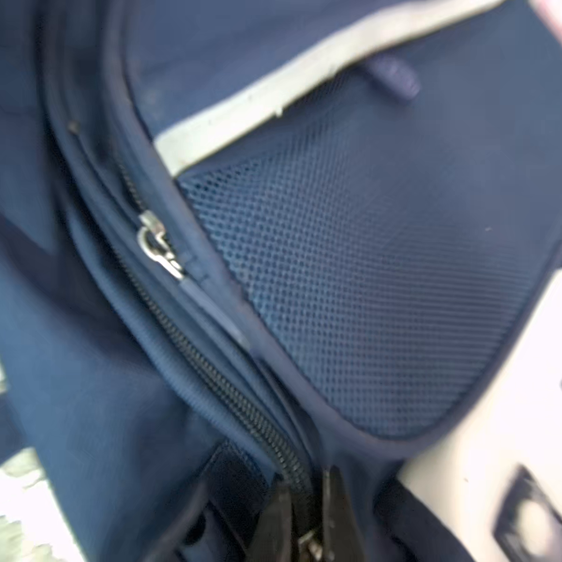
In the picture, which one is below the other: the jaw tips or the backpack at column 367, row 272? The jaw tips.
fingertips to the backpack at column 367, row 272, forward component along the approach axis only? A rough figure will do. About 21 mm.
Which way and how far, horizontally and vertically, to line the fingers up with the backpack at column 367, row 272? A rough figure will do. Right by 18 mm, then up by 49 mm.
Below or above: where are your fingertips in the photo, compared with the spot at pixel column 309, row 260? Below.
